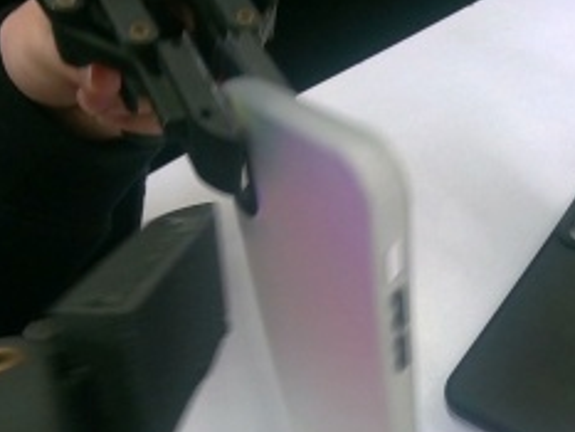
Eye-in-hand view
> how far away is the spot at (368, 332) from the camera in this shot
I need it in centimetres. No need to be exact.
12cm.
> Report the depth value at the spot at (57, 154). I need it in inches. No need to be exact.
11in.
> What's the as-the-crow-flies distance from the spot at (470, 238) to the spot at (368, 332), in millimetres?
197mm.
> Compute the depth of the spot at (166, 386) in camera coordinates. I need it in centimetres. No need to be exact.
8cm.
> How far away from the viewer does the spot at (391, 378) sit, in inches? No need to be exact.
5in.
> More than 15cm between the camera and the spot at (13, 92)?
Yes.
